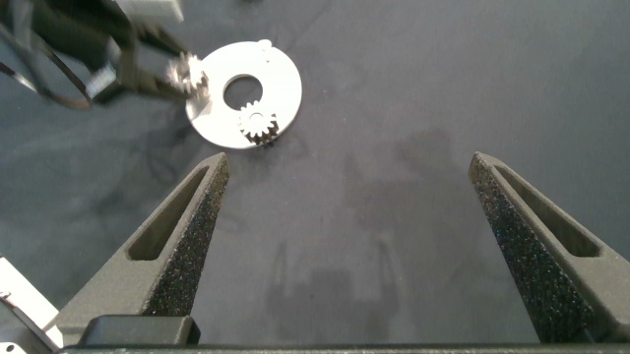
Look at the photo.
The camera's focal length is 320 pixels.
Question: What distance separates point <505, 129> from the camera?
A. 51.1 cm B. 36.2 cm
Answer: B.

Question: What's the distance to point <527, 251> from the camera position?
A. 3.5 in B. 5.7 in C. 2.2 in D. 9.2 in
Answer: A.

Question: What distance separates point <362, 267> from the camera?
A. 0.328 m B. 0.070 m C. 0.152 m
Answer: A.

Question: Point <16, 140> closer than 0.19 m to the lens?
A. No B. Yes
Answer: A.

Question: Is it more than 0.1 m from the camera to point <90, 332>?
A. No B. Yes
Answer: A.

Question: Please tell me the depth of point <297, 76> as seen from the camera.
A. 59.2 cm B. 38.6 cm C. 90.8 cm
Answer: B.

